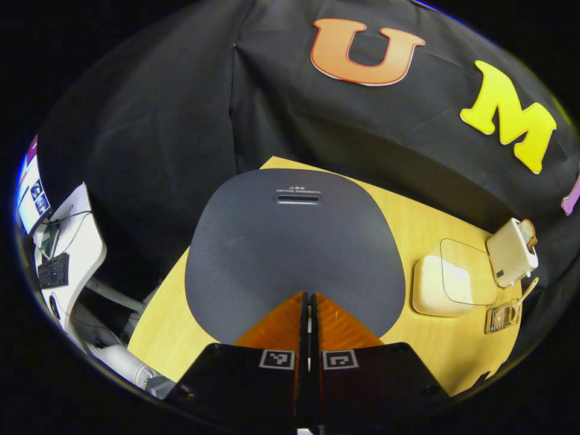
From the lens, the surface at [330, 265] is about 6in away.
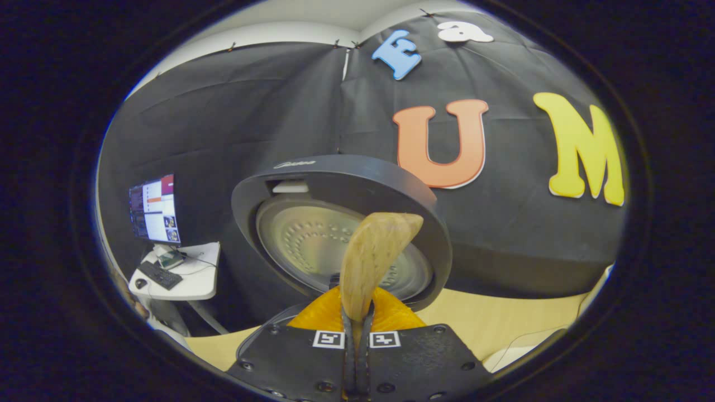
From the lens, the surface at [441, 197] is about 21in away.
